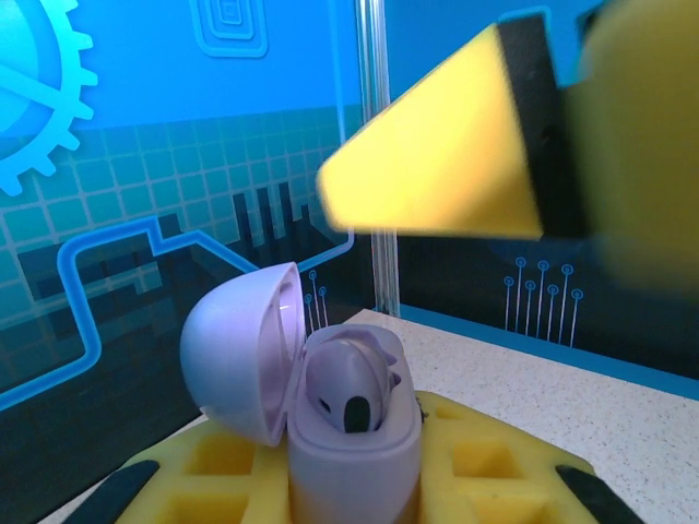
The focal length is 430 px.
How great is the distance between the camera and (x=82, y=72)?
44.1 centimetres

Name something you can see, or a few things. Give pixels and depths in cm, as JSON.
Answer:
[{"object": "lavender charging case", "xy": [355, 464], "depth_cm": 5.9}]

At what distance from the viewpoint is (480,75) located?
0.335ft

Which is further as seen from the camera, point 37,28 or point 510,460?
point 37,28

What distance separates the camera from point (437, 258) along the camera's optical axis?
32.43 inches

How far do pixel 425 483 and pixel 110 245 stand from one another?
515 mm

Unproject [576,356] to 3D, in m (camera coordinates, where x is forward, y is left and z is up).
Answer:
(0.683, -0.367, -0.154)

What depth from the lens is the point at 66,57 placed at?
429 mm

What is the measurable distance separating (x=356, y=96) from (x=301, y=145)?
162 mm

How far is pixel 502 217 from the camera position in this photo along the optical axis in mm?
108

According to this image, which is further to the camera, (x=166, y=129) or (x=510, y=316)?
(x=510, y=316)

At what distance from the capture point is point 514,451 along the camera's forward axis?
0.069 meters

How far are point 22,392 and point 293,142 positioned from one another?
474mm

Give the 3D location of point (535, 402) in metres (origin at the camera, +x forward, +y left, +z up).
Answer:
(0.578, -0.255, -0.193)

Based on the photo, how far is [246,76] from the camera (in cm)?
59.0

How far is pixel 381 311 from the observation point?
909mm

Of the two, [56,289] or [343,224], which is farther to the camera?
[56,289]

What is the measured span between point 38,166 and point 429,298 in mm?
673
